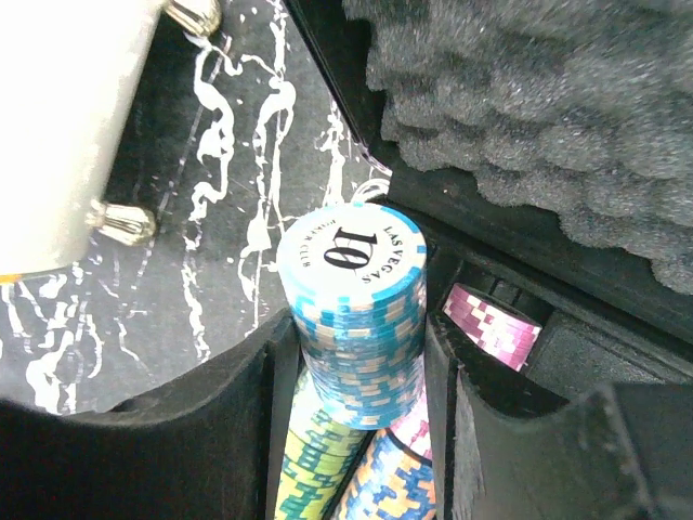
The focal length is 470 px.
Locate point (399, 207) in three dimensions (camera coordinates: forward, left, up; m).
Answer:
(0.200, -0.023, 0.022)

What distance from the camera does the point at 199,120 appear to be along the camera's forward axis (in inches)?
11.01

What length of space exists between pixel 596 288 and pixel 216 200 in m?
0.20

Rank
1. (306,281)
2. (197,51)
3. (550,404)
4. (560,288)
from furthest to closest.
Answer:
(197,51)
(560,288)
(306,281)
(550,404)

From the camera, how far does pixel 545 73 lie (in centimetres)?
10.8

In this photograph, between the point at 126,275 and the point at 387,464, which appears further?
the point at 126,275

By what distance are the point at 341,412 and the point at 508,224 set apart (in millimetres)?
93

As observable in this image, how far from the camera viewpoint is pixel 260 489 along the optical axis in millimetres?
103

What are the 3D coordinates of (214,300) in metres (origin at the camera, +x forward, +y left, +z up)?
(0.277, 0.075, -0.023)

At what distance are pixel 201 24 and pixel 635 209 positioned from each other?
0.24 m

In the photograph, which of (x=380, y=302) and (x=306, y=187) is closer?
(x=380, y=302)

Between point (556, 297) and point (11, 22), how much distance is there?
0.21 meters

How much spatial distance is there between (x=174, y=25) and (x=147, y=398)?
268 millimetres

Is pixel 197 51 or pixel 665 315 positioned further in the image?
pixel 197 51

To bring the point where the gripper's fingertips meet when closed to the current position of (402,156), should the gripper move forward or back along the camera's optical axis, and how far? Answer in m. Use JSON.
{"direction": "forward", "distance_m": 0.039}

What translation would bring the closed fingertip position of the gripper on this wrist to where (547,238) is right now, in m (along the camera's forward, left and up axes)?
(0.024, -0.072, 0.027)

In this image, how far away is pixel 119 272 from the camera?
302 millimetres

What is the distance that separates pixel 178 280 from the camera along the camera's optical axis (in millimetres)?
286

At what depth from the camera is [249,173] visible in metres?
0.27

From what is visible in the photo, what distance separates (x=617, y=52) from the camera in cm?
8.9

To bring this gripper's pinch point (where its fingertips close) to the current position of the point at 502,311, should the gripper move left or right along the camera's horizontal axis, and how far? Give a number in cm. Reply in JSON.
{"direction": "right", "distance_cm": 5.5}

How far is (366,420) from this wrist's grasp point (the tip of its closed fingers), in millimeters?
33

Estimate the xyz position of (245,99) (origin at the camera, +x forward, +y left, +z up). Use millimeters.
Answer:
(269, 56, 90)

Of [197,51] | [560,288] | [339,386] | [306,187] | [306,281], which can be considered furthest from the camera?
[197,51]

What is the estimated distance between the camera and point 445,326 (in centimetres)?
12.2

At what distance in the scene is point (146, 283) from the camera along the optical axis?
11.57 inches

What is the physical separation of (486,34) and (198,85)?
218mm
